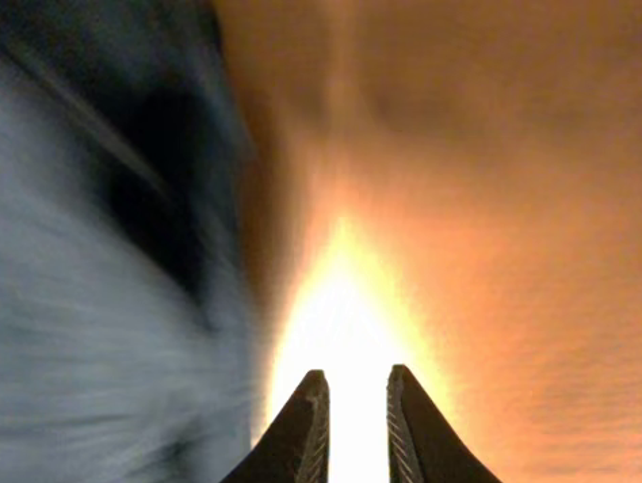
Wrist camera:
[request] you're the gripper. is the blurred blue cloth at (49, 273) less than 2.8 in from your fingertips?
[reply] No
